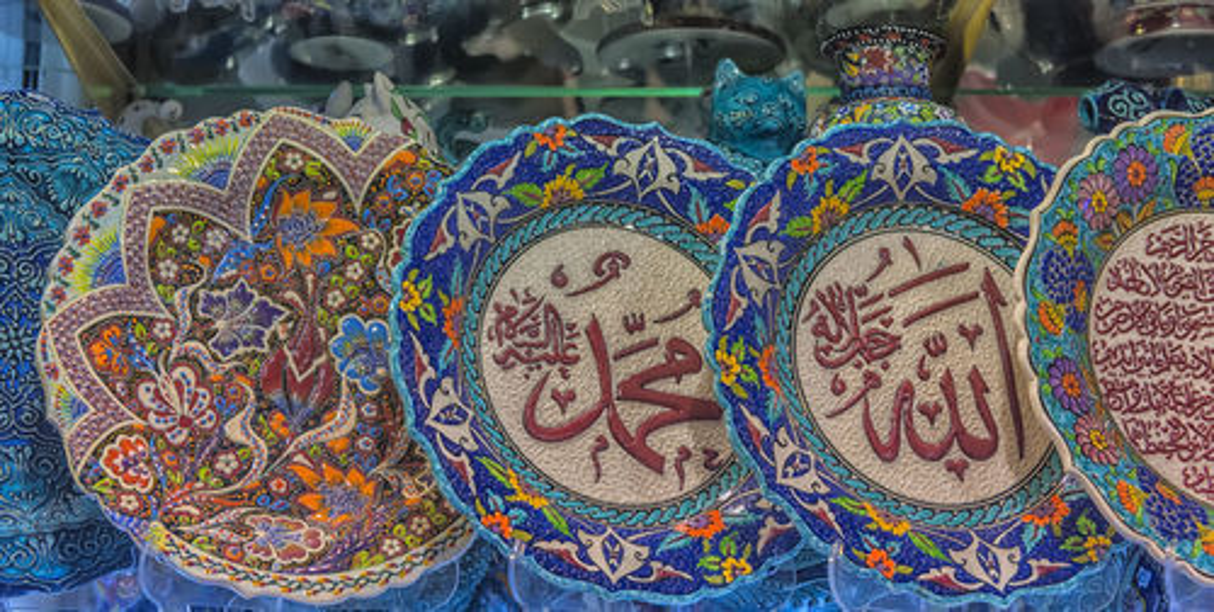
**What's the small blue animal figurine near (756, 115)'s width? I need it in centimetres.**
6.5 centimetres

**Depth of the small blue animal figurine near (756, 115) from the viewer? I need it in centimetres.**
134.3 centimetres

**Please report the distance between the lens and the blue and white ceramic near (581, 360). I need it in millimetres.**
1265 millimetres

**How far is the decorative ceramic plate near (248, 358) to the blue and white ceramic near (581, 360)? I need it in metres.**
0.215 metres

